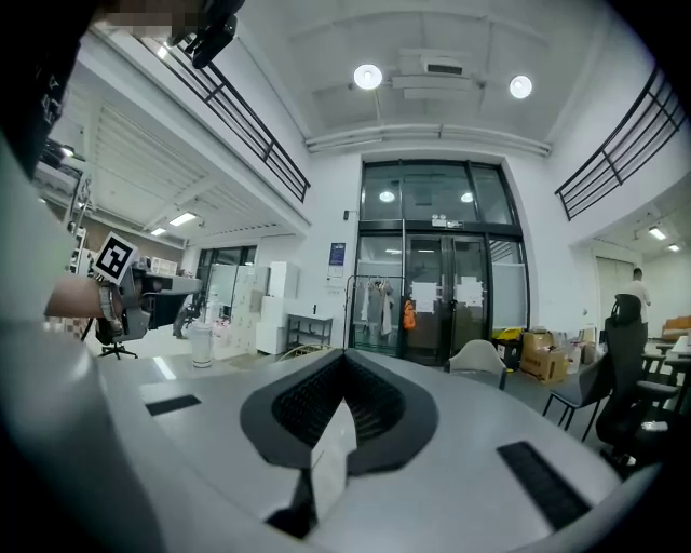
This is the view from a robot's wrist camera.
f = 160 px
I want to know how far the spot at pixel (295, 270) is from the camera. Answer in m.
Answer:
Close to 3.015 m.
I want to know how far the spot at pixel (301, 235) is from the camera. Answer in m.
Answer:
Close to 3.298 m.
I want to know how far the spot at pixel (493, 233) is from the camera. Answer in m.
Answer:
Close to 2.473 m.
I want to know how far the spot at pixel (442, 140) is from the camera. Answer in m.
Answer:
Close to 2.791 m.
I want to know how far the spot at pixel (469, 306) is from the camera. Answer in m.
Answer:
Close to 2.446 m.
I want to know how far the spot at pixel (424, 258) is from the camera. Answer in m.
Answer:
Close to 2.820 m.
